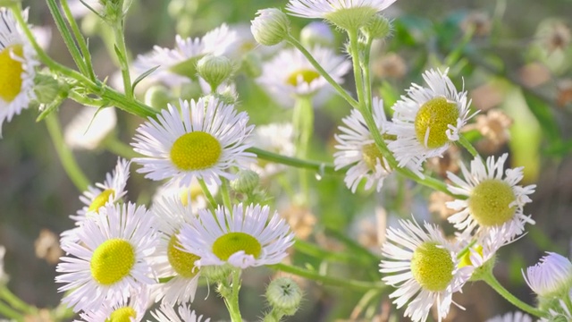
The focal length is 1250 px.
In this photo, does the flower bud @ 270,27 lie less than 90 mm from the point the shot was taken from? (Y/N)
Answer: N
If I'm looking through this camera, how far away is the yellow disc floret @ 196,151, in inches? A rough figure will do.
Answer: 8 in
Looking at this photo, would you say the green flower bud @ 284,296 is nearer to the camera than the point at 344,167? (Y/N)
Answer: Y
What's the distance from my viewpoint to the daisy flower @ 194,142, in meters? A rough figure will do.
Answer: 0.20 m
